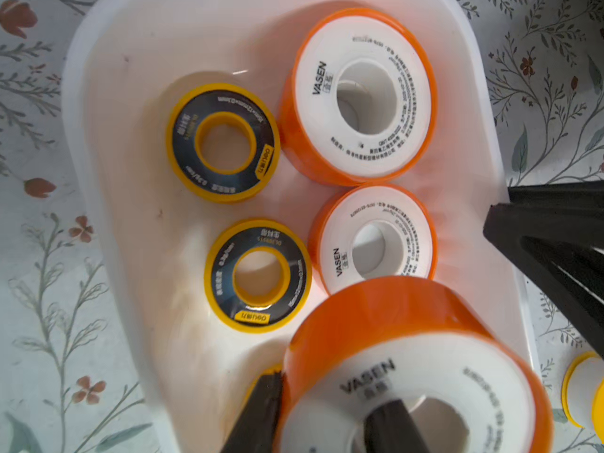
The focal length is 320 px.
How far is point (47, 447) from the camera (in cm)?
15.2
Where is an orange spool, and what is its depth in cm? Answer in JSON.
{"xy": [392, 340], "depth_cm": 6.7}
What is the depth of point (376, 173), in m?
0.146
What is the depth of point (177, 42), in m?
0.141
